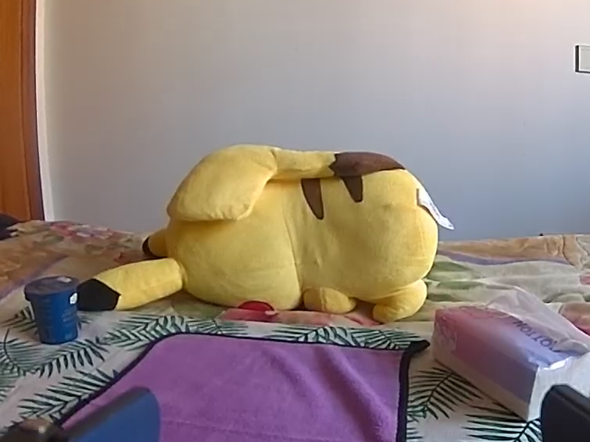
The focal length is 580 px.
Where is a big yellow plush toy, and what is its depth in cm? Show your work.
Pixel: (321, 231)
Edge pixels: (261, 300), (267, 147)
Size in the image = sqrt((267 - 261)**2 + (300 - 147)**2) = 153 px
Actual size ~ 21.6 cm
Distance from the camera = focal length * actual size / size in the image = 580 * 21.6 / 153 = 81.9 cm
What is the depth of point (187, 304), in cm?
79.1
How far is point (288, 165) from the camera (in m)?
0.798
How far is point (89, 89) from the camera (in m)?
1.854
